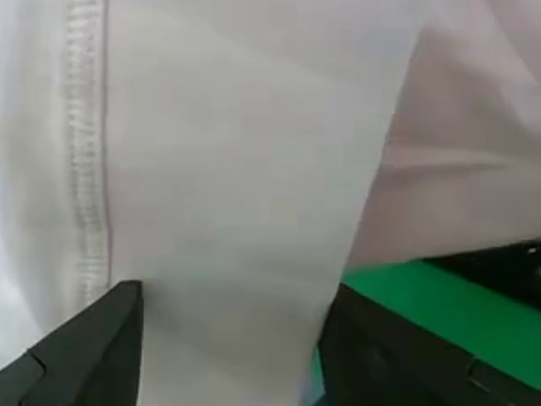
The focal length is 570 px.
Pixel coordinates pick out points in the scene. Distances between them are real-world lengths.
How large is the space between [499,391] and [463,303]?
15.98 inches

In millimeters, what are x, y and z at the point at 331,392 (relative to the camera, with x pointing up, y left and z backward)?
(-32, -10, -99)

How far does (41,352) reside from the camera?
70 millimetres

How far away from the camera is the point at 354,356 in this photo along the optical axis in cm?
9.0

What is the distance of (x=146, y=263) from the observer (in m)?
0.107

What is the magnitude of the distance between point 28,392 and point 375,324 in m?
0.051

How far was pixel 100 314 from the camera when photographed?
3.34 inches

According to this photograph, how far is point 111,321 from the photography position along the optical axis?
82 mm

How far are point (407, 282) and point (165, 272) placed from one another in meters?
0.380

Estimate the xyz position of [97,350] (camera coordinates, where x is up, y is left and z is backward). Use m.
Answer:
(-0.020, 0.023, -0.072)

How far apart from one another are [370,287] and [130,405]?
1.252ft

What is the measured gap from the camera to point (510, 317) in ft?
1.481

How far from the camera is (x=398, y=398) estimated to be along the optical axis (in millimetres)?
77

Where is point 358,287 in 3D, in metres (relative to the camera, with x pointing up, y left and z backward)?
(-0.066, -0.065, -0.456)

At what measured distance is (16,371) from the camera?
0.210 feet

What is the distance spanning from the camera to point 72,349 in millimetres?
72
